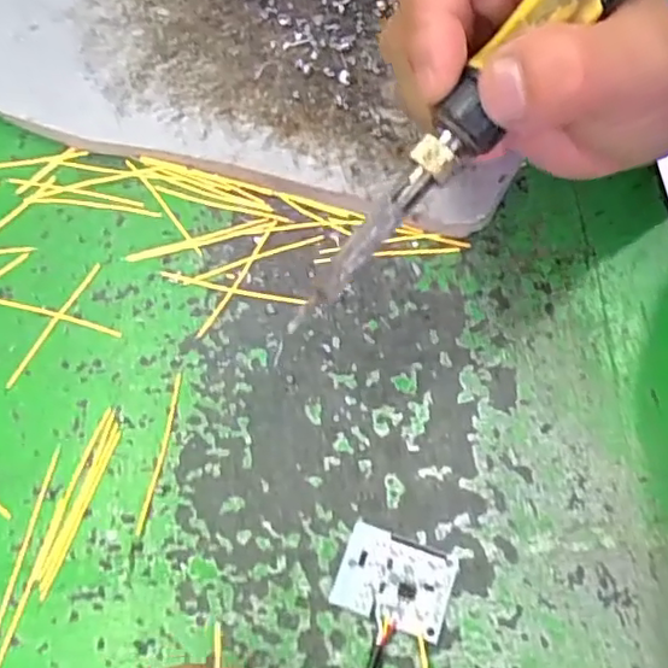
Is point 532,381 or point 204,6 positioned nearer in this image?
point 532,381

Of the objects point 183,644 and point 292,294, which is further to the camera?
point 292,294

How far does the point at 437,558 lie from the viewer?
21.2 centimetres

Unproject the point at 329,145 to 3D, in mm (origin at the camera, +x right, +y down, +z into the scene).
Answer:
(-2, -71, 267)

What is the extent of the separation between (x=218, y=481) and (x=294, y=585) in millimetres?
39

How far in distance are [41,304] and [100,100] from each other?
0.085 metres

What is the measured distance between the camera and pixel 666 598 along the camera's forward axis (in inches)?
8.11

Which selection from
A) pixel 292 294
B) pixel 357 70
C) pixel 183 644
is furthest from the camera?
pixel 357 70

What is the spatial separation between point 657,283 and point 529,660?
134mm

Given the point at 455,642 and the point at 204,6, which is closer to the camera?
the point at 455,642

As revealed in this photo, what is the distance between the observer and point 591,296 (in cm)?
25.1

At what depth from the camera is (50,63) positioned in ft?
0.954

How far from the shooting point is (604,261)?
0.845ft

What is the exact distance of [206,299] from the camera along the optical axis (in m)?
0.251

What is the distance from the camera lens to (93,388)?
0.237 meters

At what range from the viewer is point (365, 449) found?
0.228 m

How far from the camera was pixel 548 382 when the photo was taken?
237 mm

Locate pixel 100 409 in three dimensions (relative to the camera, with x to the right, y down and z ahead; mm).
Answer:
(-76, 25, 234)

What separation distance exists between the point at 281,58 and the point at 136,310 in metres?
0.119

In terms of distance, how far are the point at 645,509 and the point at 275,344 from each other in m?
0.128

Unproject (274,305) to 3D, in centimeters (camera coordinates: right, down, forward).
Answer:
(-2.1, -1.0, 25.1)

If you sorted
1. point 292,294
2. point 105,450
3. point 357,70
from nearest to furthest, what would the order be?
point 105,450
point 292,294
point 357,70

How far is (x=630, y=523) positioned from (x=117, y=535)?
0.154 m
